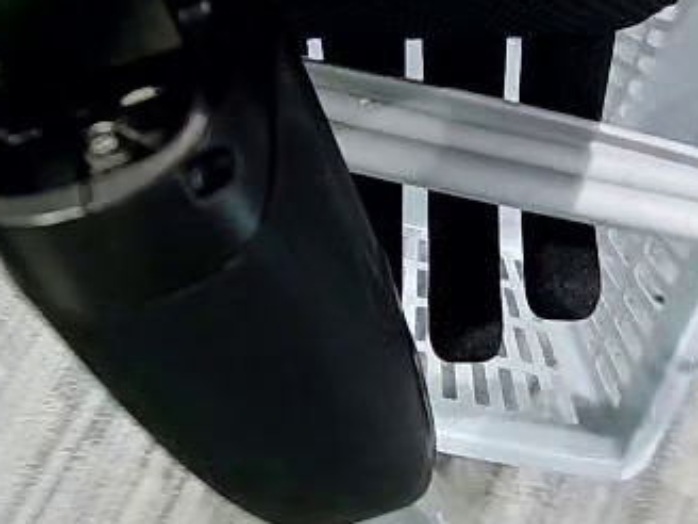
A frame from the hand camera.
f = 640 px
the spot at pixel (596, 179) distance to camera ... 0.095 meters.
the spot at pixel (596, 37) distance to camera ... 0.091 meters.
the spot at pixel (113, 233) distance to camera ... 0.049 meters.
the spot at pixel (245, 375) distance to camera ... 0.063 meters.
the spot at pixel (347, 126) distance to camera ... 0.100 meters.
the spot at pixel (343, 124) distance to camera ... 0.100 meters.
